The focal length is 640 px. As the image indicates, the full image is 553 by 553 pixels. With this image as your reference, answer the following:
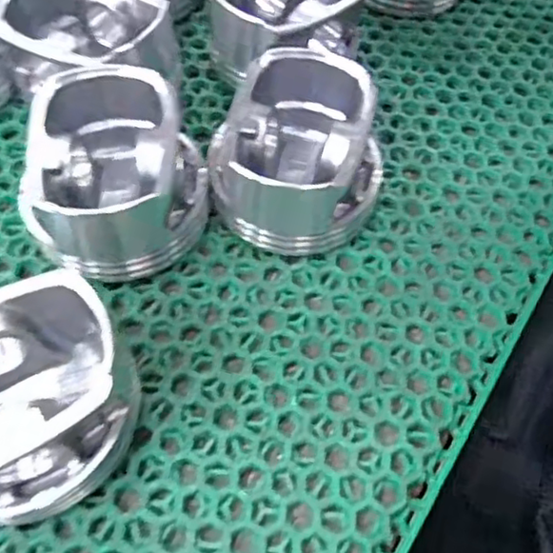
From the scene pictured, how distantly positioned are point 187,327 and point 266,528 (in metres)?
0.081

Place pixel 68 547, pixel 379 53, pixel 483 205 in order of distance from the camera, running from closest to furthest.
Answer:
1. pixel 68 547
2. pixel 483 205
3. pixel 379 53

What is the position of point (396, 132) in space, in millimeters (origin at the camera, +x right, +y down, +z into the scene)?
(60, -72, 310)

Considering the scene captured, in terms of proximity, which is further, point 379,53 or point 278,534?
point 379,53

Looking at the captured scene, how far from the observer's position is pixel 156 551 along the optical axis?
8.73 inches

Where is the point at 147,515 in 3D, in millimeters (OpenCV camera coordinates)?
(-44, 81, 227)

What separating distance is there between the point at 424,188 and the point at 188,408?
0.146 m

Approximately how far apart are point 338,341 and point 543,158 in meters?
0.142

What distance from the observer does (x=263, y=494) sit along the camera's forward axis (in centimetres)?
22.9

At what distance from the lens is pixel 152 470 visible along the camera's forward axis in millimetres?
235

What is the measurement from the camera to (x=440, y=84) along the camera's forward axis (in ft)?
1.069

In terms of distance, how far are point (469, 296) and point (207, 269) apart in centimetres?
11.2

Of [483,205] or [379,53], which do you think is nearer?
[483,205]

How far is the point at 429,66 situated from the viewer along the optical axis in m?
0.332

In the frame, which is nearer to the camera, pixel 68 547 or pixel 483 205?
pixel 68 547

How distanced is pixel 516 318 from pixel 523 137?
0.099 metres

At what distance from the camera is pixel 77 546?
0.729 feet

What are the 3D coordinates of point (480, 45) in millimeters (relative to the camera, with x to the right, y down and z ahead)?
(113, -129, 341)

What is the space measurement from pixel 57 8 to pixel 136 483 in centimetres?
22.7

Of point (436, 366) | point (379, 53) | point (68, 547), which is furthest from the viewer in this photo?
point (379, 53)

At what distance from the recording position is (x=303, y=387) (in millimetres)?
248

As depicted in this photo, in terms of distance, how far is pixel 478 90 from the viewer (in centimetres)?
32.3

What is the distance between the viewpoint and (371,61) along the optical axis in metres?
0.335
